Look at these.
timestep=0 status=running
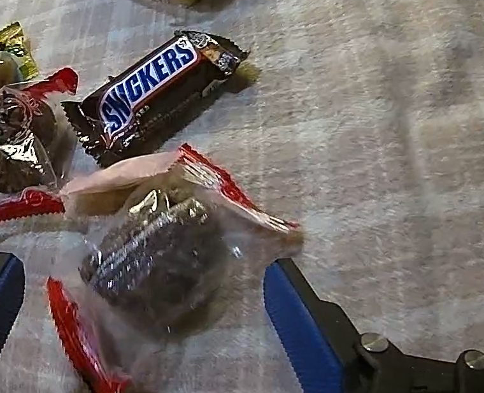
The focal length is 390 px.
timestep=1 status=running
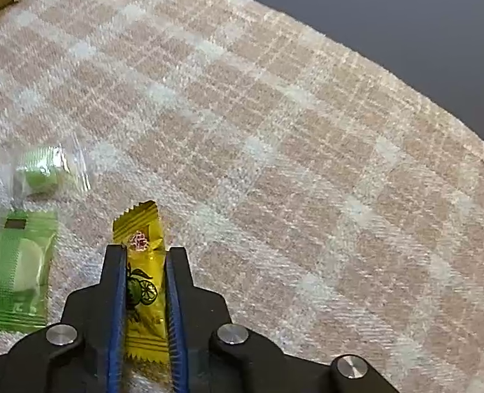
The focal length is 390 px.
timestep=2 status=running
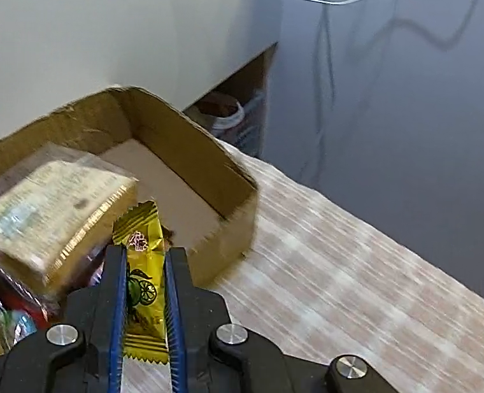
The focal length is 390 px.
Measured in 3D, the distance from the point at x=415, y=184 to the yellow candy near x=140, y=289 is 73.1 centimeters.
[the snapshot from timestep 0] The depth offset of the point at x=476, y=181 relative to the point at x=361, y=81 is -2.7 centimeters.
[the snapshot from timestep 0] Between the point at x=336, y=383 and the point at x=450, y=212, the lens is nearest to the point at x=336, y=383.
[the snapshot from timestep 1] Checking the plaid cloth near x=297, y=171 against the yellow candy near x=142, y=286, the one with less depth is the yellow candy.
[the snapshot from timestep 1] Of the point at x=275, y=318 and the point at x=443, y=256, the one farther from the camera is the point at x=443, y=256.
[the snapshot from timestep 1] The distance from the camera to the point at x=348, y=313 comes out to 14.3 centimeters.
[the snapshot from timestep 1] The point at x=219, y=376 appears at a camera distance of 7.6 centimeters.
